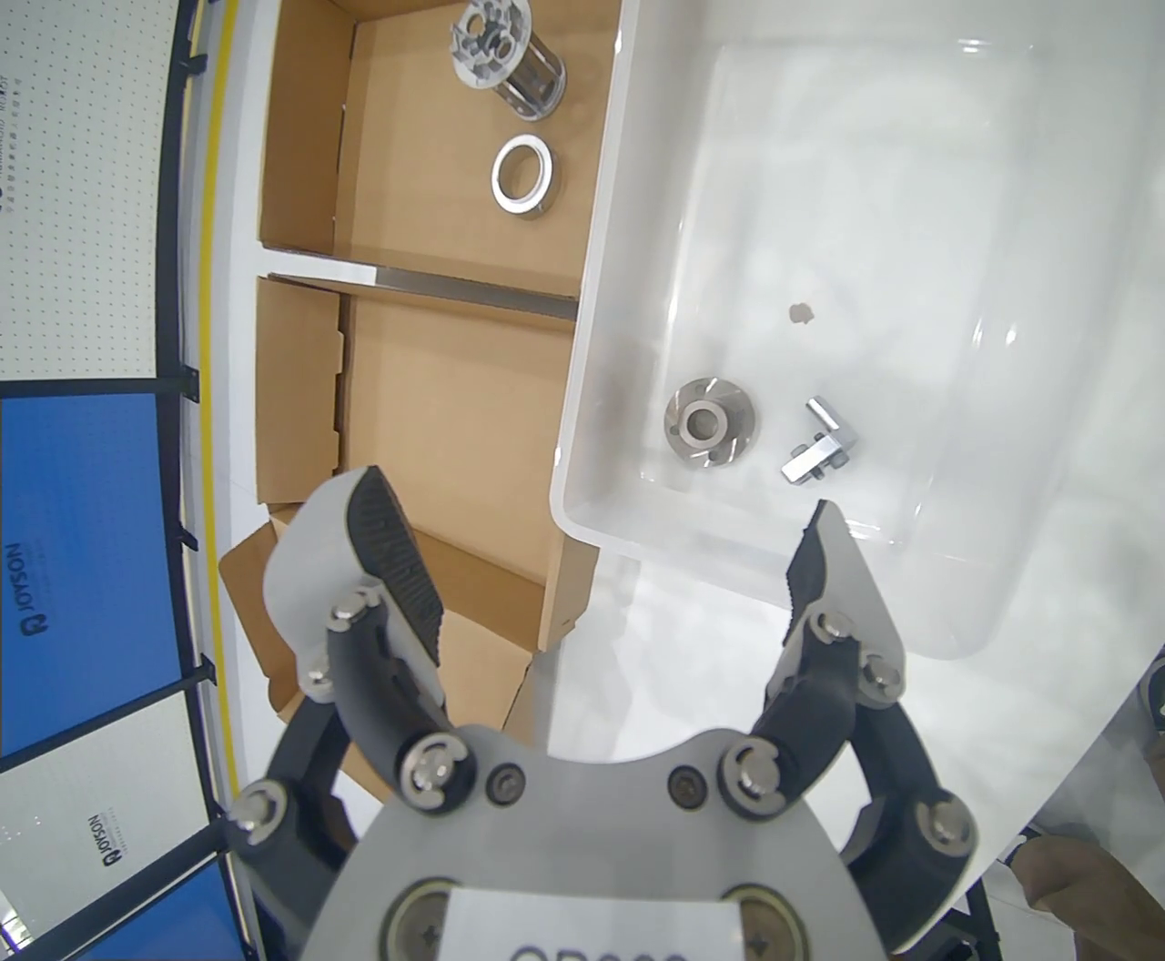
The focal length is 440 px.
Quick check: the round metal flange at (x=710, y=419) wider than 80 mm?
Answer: No
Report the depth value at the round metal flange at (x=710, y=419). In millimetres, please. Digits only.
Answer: 261
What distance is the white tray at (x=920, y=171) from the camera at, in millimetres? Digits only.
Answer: 205
